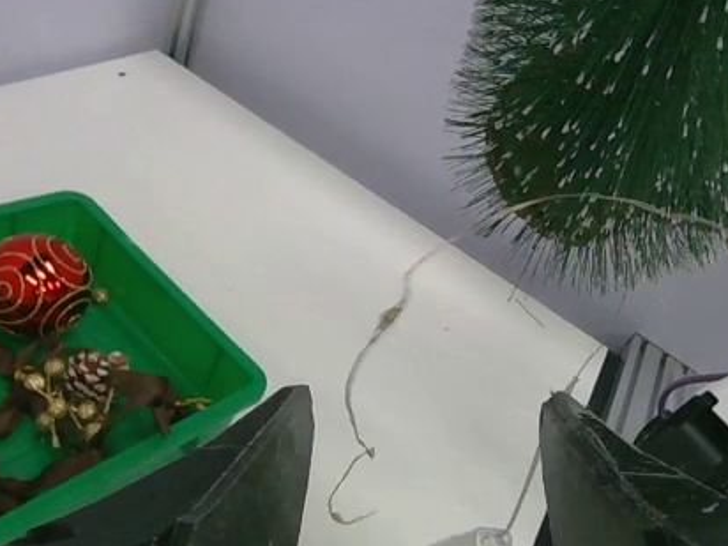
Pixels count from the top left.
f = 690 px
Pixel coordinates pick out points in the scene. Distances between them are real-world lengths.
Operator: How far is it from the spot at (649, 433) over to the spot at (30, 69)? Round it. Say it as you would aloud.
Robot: seventy-five centimetres
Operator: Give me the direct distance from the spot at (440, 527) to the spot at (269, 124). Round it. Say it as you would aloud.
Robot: fifty-eight centimetres
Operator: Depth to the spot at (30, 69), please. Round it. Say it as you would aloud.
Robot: eighty-one centimetres
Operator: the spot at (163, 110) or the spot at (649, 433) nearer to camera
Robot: the spot at (649, 433)
